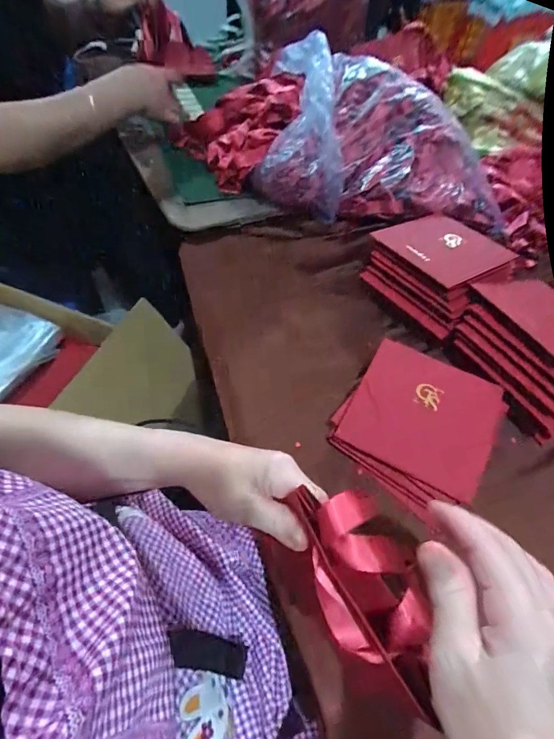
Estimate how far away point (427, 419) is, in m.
0.407
